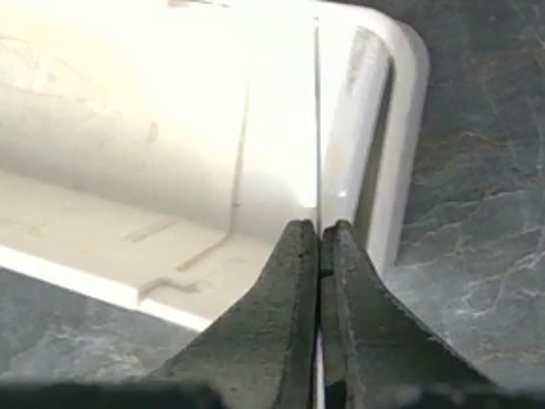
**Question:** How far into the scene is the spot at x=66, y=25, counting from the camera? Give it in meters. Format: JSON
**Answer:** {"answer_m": 0.303}

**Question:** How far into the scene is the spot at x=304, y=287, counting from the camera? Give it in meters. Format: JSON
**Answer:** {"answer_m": 0.110}

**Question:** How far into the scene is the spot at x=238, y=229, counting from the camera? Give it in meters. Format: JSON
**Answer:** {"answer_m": 0.294}

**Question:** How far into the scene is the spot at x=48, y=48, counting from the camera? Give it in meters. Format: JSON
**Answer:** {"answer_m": 0.309}

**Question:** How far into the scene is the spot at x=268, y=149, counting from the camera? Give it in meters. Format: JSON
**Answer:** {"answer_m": 0.281}

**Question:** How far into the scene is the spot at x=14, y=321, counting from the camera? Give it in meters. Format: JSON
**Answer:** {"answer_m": 0.354}

